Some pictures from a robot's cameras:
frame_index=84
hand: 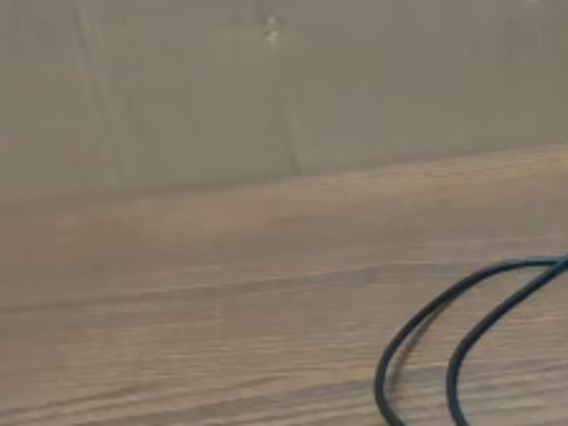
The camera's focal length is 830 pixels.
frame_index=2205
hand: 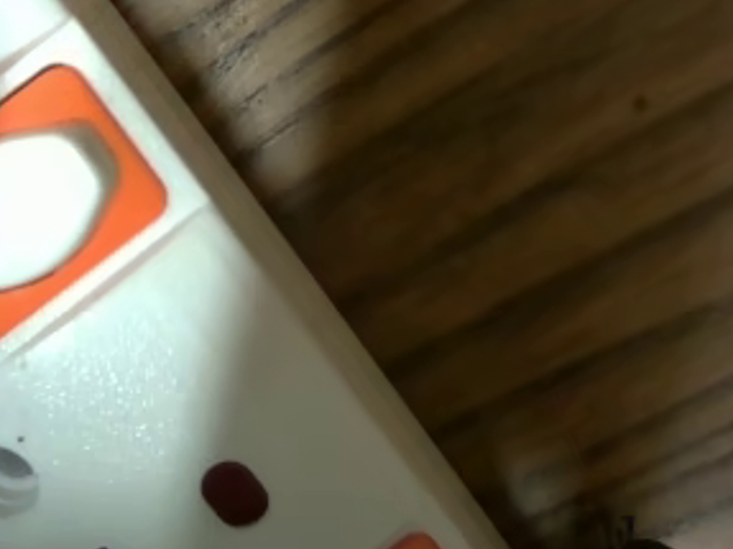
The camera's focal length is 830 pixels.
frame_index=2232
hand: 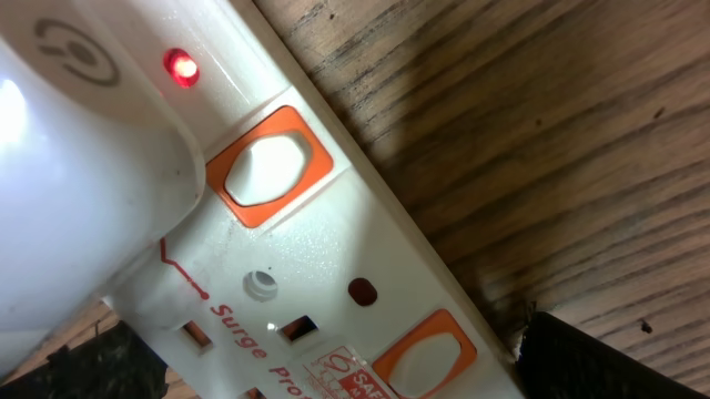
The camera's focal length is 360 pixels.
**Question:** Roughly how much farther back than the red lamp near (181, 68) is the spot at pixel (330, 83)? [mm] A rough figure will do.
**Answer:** 21mm.

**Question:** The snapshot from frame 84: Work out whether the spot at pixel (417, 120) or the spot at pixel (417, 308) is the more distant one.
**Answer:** The spot at pixel (417, 120).

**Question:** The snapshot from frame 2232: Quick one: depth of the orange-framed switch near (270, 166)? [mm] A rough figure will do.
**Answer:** 69mm.

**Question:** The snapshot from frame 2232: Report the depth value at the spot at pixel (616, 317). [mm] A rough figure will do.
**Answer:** 98mm.

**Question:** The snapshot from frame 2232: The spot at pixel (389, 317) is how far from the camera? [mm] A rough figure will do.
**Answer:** 78mm.

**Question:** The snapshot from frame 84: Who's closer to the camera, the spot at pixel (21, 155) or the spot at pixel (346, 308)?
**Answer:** The spot at pixel (346, 308).

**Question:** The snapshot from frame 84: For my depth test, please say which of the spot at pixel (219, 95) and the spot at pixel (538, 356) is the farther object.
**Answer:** The spot at pixel (219, 95).

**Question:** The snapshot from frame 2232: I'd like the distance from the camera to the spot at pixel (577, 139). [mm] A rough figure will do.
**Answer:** 84mm.

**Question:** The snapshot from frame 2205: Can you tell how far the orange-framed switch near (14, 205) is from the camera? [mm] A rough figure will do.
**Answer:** 65mm.

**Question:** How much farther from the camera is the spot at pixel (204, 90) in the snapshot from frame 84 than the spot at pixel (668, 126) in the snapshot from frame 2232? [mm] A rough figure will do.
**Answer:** 557mm.

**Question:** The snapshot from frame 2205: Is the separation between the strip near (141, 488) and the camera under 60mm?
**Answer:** No.

